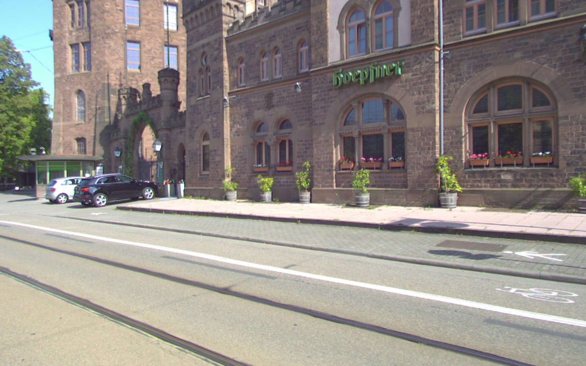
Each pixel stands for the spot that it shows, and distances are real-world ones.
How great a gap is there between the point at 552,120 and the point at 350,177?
6.61 m

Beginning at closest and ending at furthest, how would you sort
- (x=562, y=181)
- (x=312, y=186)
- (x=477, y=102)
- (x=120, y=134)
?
(x=562, y=181) → (x=477, y=102) → (x=312, y=186) → (x=120, y=134)

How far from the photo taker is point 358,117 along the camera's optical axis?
53.2 feet

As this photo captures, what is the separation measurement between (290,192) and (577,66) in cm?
1076

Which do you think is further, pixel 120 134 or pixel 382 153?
pixel 120 134

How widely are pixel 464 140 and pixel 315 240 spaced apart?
21.3 ft

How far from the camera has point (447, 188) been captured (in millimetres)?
13887

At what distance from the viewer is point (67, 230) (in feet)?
44.1

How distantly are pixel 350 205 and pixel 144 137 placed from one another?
77.5 feet

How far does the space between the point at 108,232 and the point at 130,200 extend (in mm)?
11213

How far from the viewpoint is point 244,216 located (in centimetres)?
1464

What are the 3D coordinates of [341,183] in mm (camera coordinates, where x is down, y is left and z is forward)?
(21, -1833, 16608)

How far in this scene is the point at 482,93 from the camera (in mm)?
13745

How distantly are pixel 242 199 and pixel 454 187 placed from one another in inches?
388

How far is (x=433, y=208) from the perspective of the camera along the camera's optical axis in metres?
14.2

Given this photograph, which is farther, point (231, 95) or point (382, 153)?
point (231, 95)

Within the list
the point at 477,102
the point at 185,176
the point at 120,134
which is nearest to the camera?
the point at 477,102

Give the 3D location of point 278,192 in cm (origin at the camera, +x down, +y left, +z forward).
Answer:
(40, 63, 1896)

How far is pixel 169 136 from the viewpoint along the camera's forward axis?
25.4m

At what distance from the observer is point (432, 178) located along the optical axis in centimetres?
1421

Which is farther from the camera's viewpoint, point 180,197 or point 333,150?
point 180,197

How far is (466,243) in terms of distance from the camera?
374 inches

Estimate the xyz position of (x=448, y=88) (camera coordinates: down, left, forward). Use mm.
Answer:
(-3027, -5071, 14221)
